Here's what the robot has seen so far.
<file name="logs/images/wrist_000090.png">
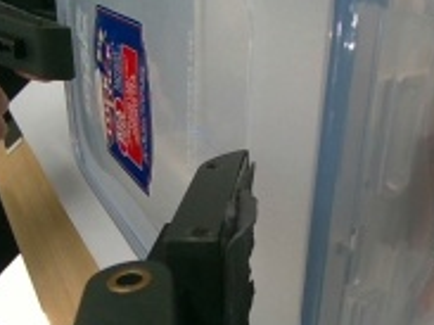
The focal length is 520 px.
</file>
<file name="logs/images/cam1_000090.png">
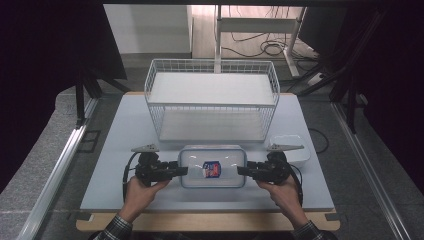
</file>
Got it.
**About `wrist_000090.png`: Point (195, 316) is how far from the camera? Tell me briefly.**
Looking through the camera, point (195, 316) is about 7.5 cm away.

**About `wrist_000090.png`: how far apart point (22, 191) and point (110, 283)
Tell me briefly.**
A straight line from point (22, 191) to point (110, 283) would be 39.5 cm long.

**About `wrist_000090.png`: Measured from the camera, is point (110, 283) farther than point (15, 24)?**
nope

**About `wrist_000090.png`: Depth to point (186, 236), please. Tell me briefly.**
The camera sees point (186, 236) at a depth of 7.5 cm.

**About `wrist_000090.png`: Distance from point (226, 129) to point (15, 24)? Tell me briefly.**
distance from point (15, 24) to point (226, 129) is roughly 13.8 cm

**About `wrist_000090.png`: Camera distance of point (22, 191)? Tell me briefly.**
The depth of point (22, 191) is 44.0 cm.

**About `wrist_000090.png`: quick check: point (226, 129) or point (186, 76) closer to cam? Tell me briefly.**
In the comparison between point (226, 129) and point (186, 76), the closer to the camera is point (226, 129).

